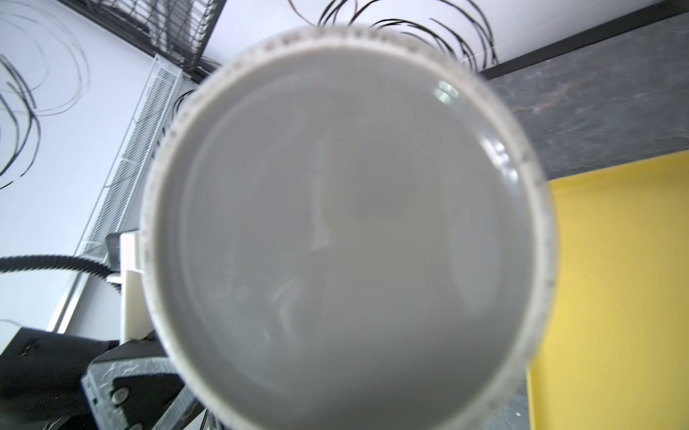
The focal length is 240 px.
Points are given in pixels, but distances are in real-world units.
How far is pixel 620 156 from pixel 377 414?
285mm

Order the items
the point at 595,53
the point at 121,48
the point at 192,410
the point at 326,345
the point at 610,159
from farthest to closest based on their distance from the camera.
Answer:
the point at 121,48 > the point at 595,53 > the point at 610,159 > the point at 192,410 > the point at 326,345

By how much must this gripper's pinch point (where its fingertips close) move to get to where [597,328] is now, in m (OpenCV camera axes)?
(0.200, 0.032, 0.089)

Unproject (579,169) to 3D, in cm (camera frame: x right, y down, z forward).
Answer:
(22.6, -3.8, 22.4)

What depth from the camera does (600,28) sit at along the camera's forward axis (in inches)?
10.19

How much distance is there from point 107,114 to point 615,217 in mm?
858

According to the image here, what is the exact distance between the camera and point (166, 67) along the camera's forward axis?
0.563 m

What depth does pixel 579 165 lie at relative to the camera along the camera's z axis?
0.737 ft

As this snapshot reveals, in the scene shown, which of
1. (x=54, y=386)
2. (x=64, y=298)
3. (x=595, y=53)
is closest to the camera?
(x=54, y=386)

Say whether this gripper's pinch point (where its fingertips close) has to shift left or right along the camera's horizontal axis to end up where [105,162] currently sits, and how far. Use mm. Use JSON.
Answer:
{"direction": "left", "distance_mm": 530}

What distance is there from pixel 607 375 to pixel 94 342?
40.7 cm

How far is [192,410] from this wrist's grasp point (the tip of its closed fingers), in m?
0.110

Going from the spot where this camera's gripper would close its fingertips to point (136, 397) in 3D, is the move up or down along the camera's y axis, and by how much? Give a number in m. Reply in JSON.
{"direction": "down", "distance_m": 0.054}

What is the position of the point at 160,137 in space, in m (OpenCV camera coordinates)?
(-0.434, -0.175, 0.593)

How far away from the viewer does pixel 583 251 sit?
7.94 inches

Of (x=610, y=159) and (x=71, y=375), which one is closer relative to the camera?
(x=71, y=375)

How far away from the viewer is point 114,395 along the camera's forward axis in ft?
0.459

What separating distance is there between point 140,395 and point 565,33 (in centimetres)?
51.6

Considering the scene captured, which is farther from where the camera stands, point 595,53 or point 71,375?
point 595,53

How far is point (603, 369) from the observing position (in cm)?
17.4

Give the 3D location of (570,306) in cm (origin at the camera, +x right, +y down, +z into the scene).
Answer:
(19.3, 7.2, 19.8)

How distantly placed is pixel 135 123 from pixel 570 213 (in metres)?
0.769

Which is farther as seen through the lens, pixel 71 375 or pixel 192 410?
pixel 71 375

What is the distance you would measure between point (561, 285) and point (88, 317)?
0.854 m

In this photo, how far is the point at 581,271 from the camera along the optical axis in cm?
19.9

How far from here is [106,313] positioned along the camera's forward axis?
1.860 ft

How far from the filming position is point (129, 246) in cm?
18.1
